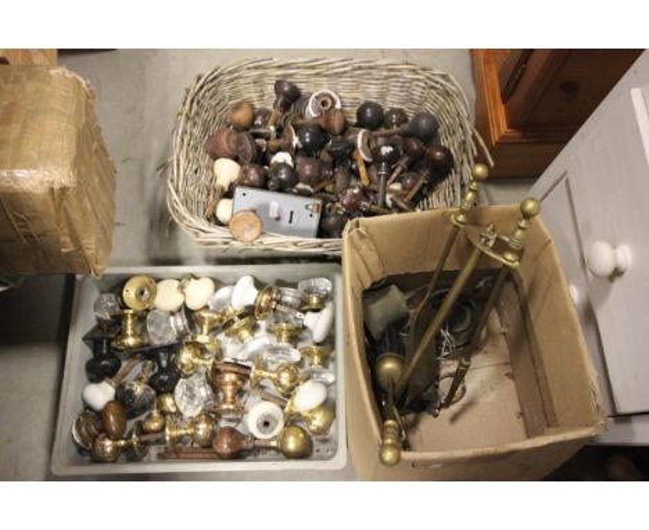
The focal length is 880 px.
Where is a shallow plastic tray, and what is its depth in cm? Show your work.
Position in the image: (232, 469)
Endpoints: (63, 391), (343, 364)
Apparent span = sqrt((343 - 63)^2 + (391 - 364)^2) = 281 px
Real span: about 43.7 cm
Distance = focal length * real span / apparent span = 880 * 43.7 / 281 = 136.9 cm
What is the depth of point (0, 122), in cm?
115.4
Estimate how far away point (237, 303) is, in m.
1.409
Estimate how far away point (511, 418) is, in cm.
136.7
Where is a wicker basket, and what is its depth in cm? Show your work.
Position in the image: (308, 78)
Endpoints: (172, 161), (463, 97)
Apparent span = sqrt((463 - 172)^2 + (161 - 97)^2) = 298 px
Real span: about 50.5 cm
Distance = focal length * real span / apparent span = 880 * 50.5 / 298 = 149.1 cm
